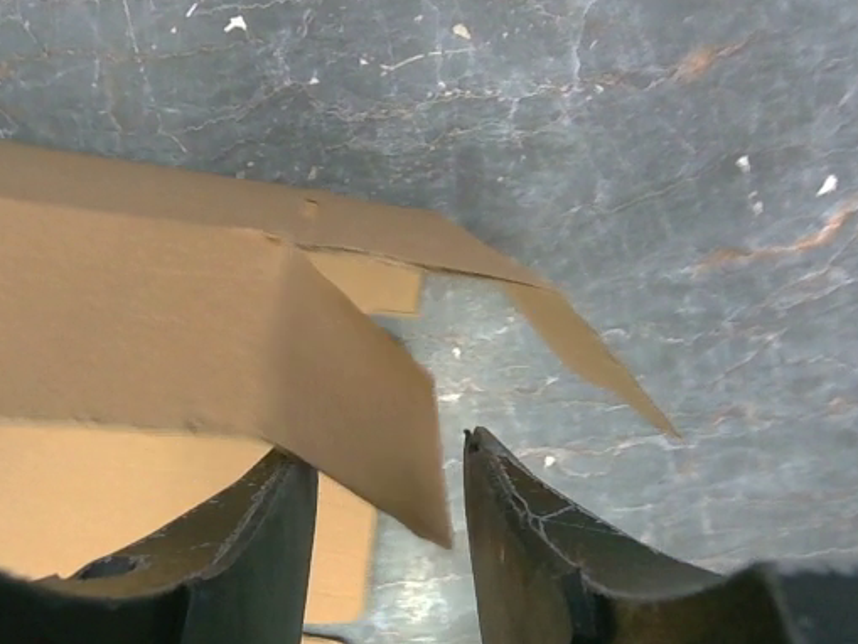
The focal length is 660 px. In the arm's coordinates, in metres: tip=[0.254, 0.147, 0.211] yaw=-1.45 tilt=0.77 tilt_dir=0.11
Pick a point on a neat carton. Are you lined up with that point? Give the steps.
Neat carton: pixel (24, 450)
Going straight down, the gripper lands at: (387, 355)
Offset right in the image ~ -0.192 m
Offset up in the image ~ -0.050 m
Image right, in the arm's axes = (cos(yaw), sin(yaw)) = (cos(-1.45), sin(-1.45)) = (0.121, -0.993)
Image up, in the arm's axes = (-sin(yaw), cos(yaw)) = (0.993, 0.121)
Move = offset right * image right + offset up * image up = -0.192 * (0.121, -0.993) + (-0.050) * (0.993, 0.121) = (-0.073, 0.185) m
Target = tip + move = (0.254, 0.147) + (-0.073, 0.185) = (0.181, 0.332) m
Length of the move = sqrt((-0.073)**2 + 0.185**2) = 0.199 m
Lined up (within 0.02 m)? 0.199 >= 0.02, so no
